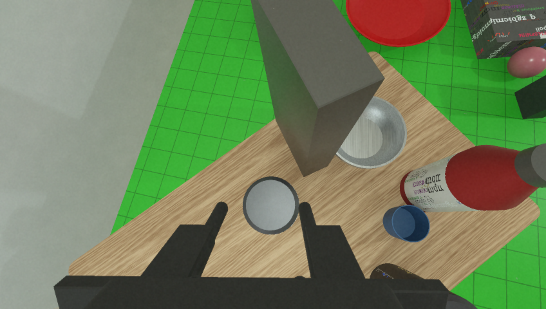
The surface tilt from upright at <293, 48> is 90°.
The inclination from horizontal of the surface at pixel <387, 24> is 0°.
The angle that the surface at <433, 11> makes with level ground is 28°.
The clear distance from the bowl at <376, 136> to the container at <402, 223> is 2.1 in.
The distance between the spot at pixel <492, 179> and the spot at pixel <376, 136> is 6.7 in.
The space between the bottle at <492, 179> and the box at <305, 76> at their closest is 4.1 in.
